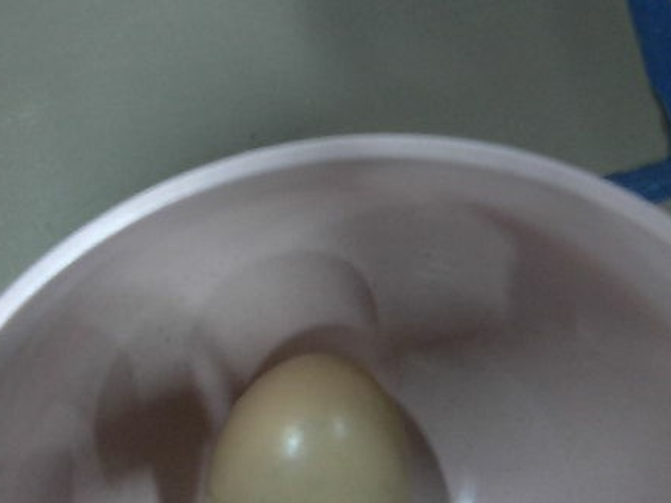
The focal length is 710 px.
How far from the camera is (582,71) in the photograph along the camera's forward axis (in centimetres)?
16.9

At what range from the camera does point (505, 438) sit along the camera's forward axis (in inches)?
6.51

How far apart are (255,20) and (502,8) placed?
5.6cm

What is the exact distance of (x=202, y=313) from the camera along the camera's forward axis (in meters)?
0.162

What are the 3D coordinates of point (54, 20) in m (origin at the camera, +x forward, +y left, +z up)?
(0.162, 0.064, 0.052)

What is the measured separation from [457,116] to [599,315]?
0.186ft

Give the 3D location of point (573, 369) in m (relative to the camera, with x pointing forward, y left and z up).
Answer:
(0.168, -0.056, -0.028)

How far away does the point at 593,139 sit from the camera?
0.170 meters

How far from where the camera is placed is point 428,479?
16.7cm

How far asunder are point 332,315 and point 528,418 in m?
0.052

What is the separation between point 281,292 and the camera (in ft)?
0.528

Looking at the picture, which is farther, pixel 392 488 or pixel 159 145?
pixel 159 145

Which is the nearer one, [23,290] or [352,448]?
[352,448]

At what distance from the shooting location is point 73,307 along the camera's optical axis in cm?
15.5

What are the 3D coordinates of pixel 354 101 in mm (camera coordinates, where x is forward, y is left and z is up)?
(167, -4, 35)

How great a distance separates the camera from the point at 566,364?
0.550 ft

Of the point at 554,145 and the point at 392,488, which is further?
the point at 554,145

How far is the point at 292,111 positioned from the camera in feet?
0.547

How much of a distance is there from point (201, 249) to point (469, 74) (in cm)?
7.4

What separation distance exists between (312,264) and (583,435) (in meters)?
0.076

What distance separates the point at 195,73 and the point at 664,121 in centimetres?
11.0
